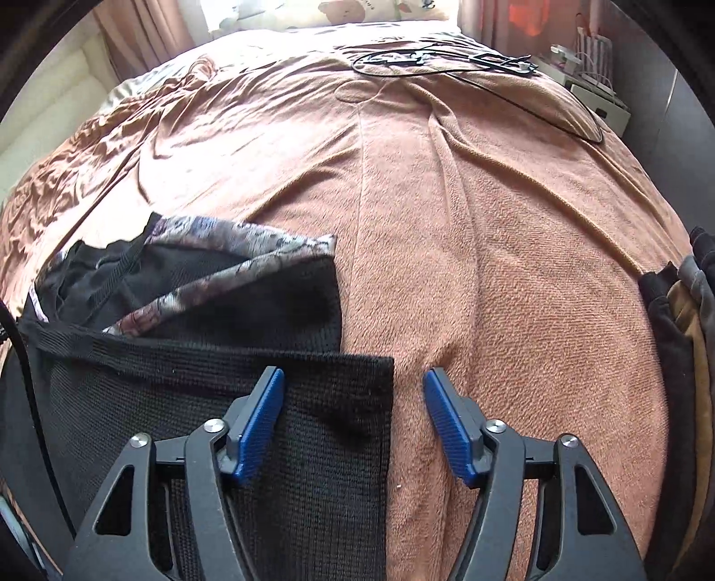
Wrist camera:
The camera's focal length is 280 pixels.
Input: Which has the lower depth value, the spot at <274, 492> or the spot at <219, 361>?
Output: The spot at <274, 492>.
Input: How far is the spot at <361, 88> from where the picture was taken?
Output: 258 millimetres.
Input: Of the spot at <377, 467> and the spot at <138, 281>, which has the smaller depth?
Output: The spot at <377, 467>.
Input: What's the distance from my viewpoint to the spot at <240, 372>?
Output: 132 millimetres.
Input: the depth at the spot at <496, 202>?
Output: 186 millimetres.
